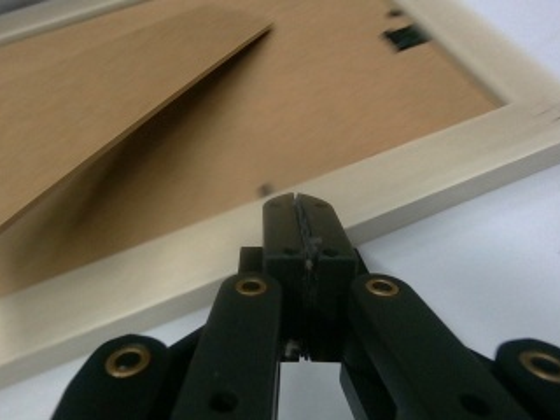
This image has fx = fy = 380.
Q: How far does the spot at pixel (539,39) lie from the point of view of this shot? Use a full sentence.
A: In camera coordinates, the spot at pixel (539,39) has a depth of 7.7 inches.
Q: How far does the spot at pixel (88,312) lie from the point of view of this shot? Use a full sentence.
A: In camera coordinates, the spot at pixel (88,312) has a depth of 4.2 inches.
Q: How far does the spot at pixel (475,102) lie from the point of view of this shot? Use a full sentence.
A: In camera coordinates, the spot at pixel (475,102) has a depth of 6.7 inches.
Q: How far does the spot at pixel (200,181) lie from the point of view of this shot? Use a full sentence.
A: In camera coordinates, the spot at pixel (200,181) has a depth of 6.2 inches.
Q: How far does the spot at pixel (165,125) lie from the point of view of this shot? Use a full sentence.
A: In camera coordinates, the spot at pixel (165,125) has a depth of 7.0 inches.
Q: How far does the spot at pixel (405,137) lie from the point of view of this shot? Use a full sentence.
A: In camera coordinates, the spot at pixel (405,137) has a depth of 6.4 inches.
